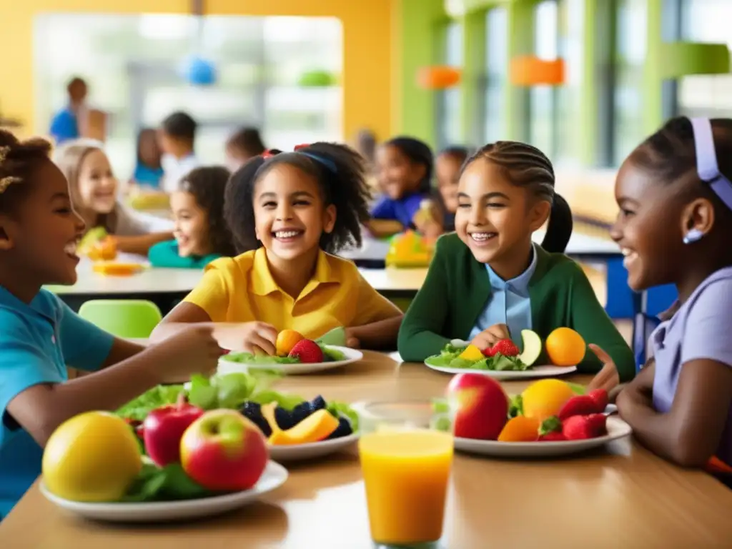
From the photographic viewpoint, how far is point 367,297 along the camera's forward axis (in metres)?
2.37

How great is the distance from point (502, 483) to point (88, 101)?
12.0 metres

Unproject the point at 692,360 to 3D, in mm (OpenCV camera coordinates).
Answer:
(382, 101, 1331)

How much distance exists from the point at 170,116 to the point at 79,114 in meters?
4.13

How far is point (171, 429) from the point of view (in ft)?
3.56

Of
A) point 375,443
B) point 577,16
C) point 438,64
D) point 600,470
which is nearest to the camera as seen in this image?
point 375,443

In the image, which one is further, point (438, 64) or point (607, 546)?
point (438, 64)

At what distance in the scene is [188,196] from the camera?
10.9ft

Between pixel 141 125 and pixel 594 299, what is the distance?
38.0 feet

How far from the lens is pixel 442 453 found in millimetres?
1004

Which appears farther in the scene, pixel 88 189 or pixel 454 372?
pixel 88 189

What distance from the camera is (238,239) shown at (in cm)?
250

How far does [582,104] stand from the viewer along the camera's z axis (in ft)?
26.1

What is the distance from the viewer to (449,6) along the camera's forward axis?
10406mm

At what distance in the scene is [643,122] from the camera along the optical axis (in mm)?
6887

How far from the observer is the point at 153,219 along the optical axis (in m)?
4.39

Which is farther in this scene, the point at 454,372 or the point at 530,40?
the point at 530,40

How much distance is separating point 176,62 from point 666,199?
1223cm

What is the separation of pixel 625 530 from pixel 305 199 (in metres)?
1.31

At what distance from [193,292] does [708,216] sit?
1148mm

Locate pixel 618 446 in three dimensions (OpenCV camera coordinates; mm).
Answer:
(302, 206, 1360)

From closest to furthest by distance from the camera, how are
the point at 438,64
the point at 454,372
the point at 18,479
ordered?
the point at 18,479 → the point at 454,372 → the point at 438,64

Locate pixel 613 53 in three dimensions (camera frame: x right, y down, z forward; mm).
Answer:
(1700, -1518, 7801)
